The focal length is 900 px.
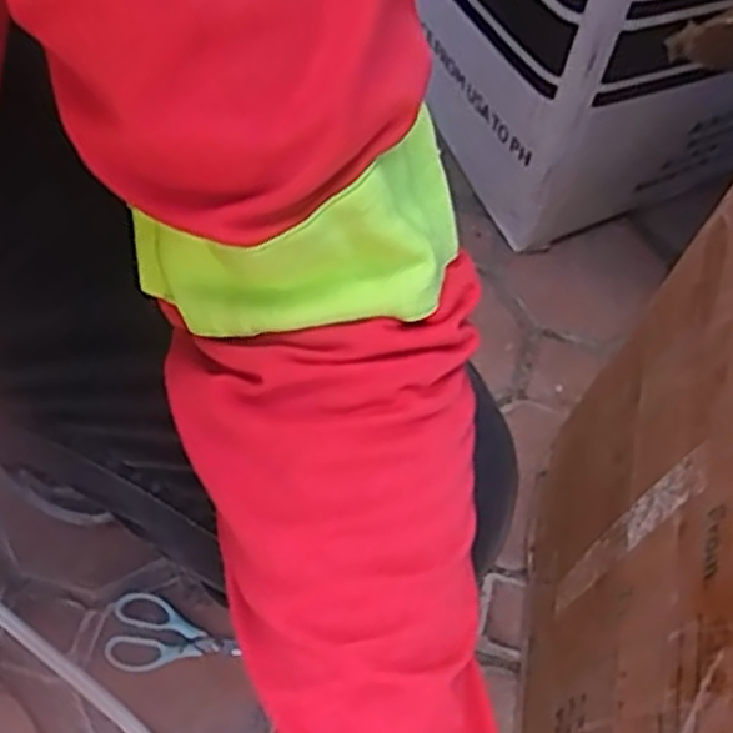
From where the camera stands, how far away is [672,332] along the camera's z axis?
0.493 metres

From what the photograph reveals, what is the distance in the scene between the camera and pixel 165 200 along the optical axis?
0.804 ft

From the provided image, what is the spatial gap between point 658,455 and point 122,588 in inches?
16.10

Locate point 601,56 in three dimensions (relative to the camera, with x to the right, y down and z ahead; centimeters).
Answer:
(16.4, -21.2, 67.5)

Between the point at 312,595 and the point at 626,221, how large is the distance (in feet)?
2.369

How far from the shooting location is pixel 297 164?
0.235 meters

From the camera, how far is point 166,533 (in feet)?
1.252

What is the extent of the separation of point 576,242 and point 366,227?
2.156ft

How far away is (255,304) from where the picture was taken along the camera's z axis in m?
0.277

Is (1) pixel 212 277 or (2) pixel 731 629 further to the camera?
(2) pixel 731 629

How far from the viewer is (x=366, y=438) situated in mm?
267

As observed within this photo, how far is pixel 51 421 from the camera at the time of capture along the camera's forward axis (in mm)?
385

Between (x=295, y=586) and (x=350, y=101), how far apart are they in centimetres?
13.6

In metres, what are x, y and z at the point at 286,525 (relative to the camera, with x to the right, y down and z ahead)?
(-0.025, 0.049, 0.270)

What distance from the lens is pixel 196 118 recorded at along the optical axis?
0.223 m

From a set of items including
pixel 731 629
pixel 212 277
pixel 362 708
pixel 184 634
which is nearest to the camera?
pixel 362 708

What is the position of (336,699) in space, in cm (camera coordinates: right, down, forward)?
(-0.9, 9.9, 25.6)

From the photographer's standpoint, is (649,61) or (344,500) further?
(649,61)

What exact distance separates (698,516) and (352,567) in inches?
7.55

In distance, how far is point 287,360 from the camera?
271 mm

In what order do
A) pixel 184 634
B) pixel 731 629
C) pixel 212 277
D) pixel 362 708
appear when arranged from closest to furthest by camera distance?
1. pixel 362 708
2. pixel 212 277
3. pixel 731 629
4. pixel 184 634

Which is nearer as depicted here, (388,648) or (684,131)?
(388,648)

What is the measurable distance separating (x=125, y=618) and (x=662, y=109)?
584 mm
